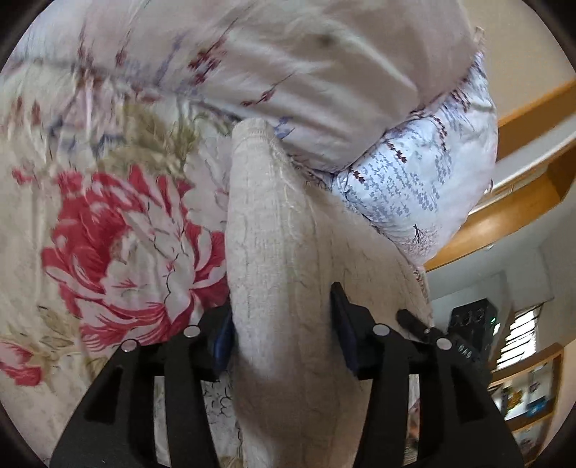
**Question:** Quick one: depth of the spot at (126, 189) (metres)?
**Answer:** 0.101

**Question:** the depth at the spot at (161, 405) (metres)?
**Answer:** 0.069

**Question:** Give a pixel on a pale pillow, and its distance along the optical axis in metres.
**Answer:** (288, 72), 0.133 m

